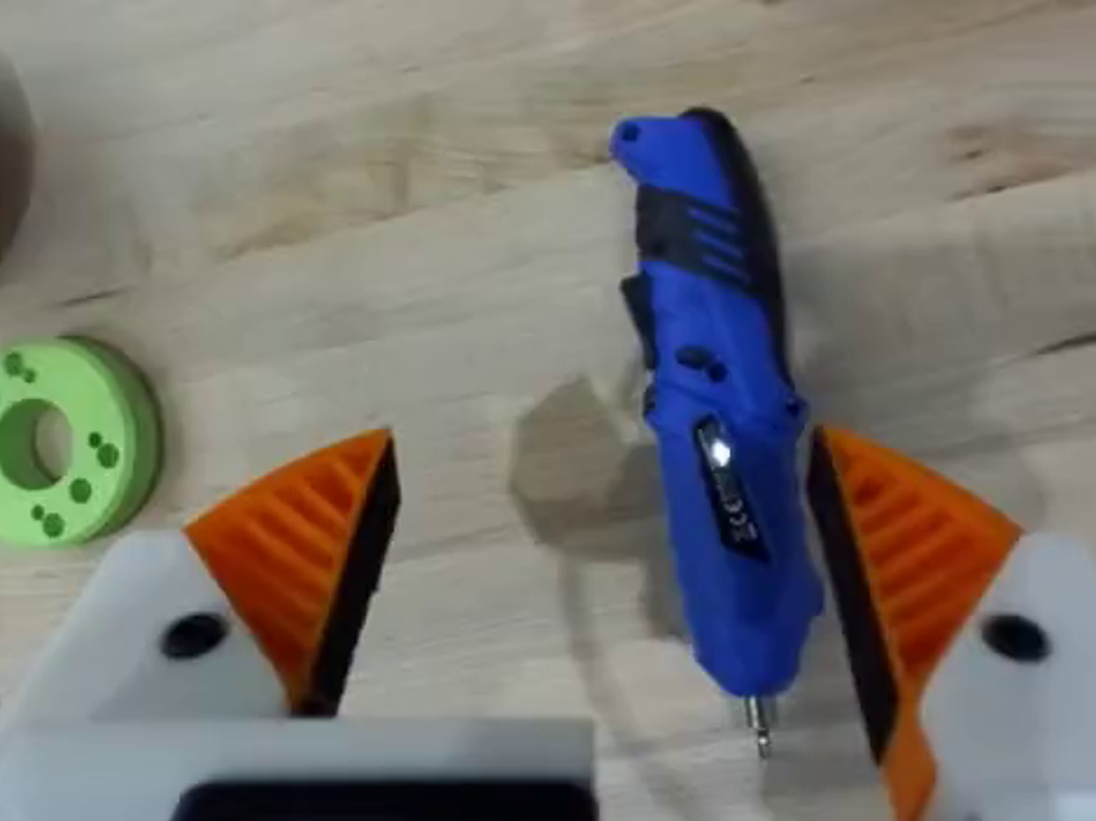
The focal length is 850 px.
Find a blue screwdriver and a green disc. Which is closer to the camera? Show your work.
Blue screwdriver: at (703, 292), depth ≈ 28.6 cm
Green disc: at (40, 509), depth ≈ 35.3 cm
Compare the depths: 28.6 < 35.3
Closer: blue screwdriver
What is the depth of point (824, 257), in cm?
31.6
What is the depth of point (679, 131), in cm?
29.0
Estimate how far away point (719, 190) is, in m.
0.29
